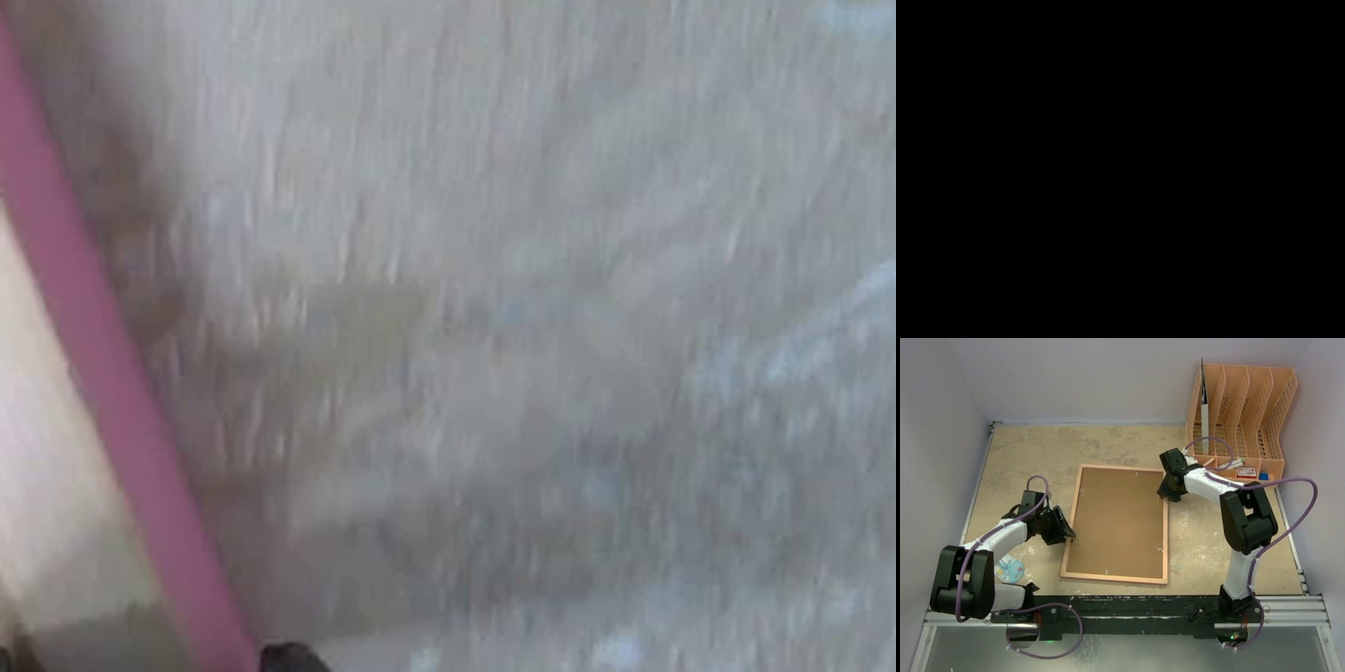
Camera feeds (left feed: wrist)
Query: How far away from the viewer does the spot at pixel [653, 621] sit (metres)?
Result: 0.154 m or so.
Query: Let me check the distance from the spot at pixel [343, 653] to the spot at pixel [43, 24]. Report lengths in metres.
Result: It comes to 0.073 m.
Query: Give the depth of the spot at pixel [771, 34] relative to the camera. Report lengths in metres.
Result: Approximately 0.136 m.
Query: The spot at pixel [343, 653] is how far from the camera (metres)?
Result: The spot at pixel [343, 653] sits about 0.155 m away.
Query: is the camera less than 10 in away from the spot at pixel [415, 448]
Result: yes
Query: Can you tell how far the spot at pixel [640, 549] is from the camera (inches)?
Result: About 5.9 in.
